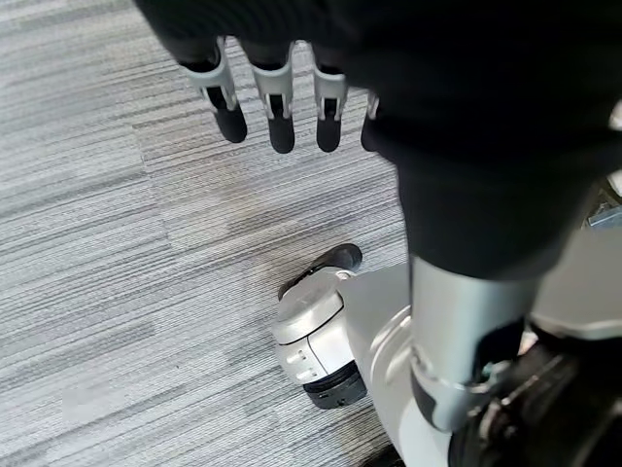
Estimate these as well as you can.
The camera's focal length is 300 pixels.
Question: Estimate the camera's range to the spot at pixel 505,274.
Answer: Around 9.2 cm.

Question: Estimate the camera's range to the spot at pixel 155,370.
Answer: Around 54.0 cm.

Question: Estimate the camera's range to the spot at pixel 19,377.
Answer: Around 50.8 cm.

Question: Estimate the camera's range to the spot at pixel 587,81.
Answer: Around 6.1 cm.

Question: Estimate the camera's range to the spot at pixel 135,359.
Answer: Around 53.8 cm.

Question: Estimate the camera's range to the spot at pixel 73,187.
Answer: Around 56.3 cm.

